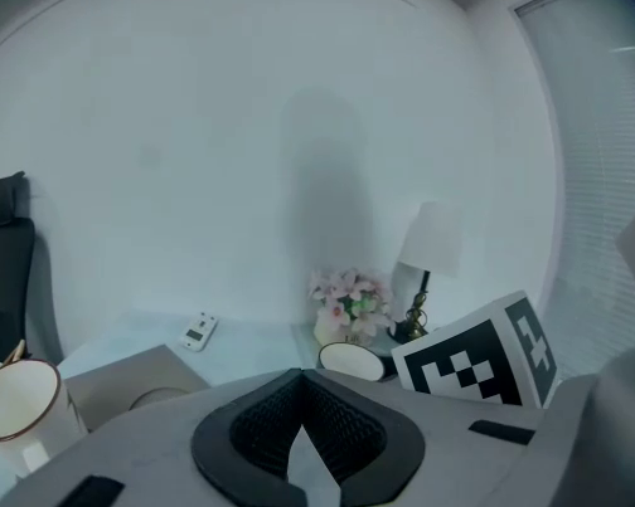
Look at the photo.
Q: From this vantage point, how far off is the point at (217, 176), in centimetres? A rough figure will do.
A: 38 centimeters
Q: From this vantage point, how far off is the point at (333, 201), in centimetres? A rough figure will do.
A: 47 centimeters
Q: From this vantage point, how far off is the point at (318, 188), in centimetres? A rough figure will do.
A: 45 centimeters
